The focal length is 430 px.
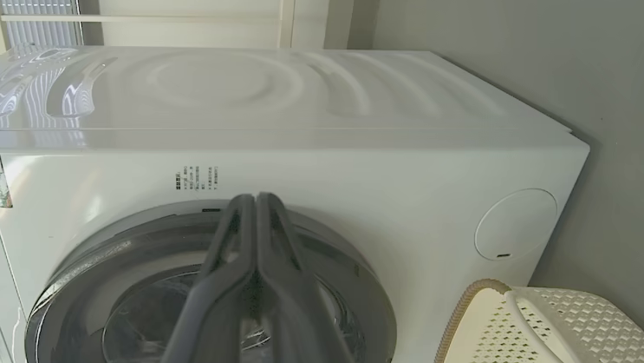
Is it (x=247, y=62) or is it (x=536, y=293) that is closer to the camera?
(x=536, y=293)

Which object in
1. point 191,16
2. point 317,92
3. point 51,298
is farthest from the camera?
point 191,16

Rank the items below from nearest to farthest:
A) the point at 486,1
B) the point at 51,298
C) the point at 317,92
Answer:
the point at 51,298 → the point at 317,92 → the point at 486,1

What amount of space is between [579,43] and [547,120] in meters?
0.10

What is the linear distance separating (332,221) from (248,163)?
130mm

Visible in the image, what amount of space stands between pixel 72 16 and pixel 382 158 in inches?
37.04

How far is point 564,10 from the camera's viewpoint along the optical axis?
1.889ft

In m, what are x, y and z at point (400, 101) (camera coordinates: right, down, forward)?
(0.097, -0.103, 0.561)

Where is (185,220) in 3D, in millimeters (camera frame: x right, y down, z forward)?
(-135, 39, 416)

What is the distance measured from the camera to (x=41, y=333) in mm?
443

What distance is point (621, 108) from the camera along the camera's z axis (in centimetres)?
51.6

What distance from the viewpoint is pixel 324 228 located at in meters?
0.48

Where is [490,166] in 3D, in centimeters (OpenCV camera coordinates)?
(18.0, -1.9, 50.6)

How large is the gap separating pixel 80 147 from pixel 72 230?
10.7 cm

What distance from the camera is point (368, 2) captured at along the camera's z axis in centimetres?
112.3

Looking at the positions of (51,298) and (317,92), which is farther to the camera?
(317,92)

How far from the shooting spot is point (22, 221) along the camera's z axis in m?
0.41

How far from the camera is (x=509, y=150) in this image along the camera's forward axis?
1.638ft

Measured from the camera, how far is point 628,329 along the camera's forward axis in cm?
45.6

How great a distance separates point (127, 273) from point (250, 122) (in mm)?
212

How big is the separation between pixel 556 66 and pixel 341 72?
10.73 inches

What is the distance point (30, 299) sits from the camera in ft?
1.51
